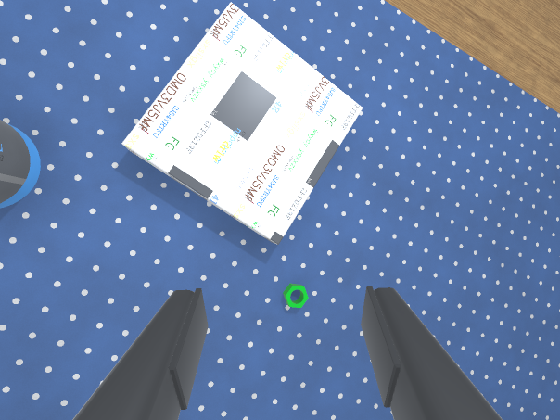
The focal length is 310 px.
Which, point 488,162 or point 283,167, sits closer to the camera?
point 283,167

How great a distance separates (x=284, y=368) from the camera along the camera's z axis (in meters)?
0.286

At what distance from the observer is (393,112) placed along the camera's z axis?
12.64 inches

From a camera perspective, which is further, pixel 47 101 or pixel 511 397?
pixel 511 397

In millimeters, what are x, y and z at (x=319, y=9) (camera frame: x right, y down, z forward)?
(40, -201, 303)

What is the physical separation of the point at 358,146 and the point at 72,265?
0.275 meters

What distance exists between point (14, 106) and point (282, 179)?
0.711 ft

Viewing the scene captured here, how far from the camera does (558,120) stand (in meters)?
0.379

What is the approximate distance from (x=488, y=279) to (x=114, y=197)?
1.292 ft

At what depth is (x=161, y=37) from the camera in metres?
0.266

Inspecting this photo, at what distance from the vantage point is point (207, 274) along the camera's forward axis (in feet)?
0.889

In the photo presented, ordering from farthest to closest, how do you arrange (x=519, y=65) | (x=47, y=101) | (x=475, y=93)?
1. (x=519, y=65)
2. (x=475, y=93)
3. (x=47, y=101)

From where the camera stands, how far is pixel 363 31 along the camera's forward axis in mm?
315

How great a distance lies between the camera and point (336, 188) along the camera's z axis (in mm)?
303

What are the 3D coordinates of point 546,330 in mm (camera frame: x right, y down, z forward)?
(319, 144, 365)

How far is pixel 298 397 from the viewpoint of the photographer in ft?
0.946

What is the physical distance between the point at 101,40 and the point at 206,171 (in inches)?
5.63
